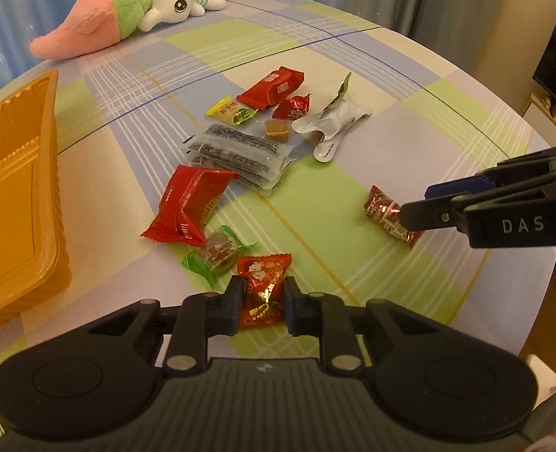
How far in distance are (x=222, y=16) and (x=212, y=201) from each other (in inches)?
17.86

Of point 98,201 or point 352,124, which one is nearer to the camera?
point 98,201

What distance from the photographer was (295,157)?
0.233 meters

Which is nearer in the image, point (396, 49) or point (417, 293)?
point (417, 293)

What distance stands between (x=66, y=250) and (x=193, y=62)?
286 millimetres

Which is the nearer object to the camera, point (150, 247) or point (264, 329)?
point (264, 329)

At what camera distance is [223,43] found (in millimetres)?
349

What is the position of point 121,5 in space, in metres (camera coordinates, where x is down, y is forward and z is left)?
(-0.358, 0.296, 0.250)

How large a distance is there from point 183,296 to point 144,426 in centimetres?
13.6

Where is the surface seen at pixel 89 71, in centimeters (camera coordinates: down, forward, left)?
(-24.4, 32.0, 29.7)

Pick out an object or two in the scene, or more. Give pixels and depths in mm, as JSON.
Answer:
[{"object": "red candy", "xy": [262, 292], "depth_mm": 149}, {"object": "green-wrapped sweet", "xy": [217, 256], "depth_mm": 169}]

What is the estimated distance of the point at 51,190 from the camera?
0.129m

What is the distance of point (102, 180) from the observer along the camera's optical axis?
0.700 feet

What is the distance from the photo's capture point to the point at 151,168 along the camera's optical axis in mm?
222

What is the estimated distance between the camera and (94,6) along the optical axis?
0.268 metres

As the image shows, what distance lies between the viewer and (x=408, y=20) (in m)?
0.990

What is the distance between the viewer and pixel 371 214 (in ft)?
0.662
